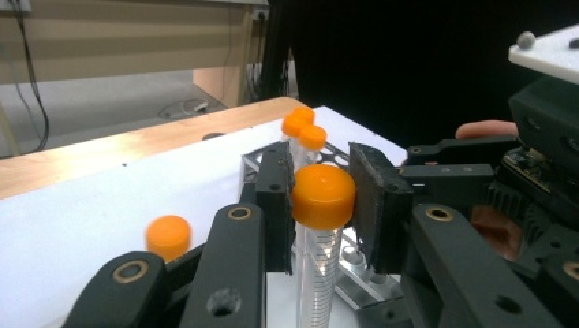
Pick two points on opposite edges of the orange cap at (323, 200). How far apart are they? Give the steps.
Real size ~ 2.0 cm
Edges: (323, 164), (323, 228)
Size in pixels = 228 - 164 = 64 px
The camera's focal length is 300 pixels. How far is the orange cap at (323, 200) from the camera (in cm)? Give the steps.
Distance = focal length * real size / size in pixels = 300 * 2.0 / 64 = 9.4 cm
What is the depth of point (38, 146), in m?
1.350
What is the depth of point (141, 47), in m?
1.397
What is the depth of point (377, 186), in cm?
7.5
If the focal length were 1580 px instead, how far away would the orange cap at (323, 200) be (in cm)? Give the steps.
Distance = focal length * real size / size in pixels = 1580 * 2.0 / 64 = 49.4 cm
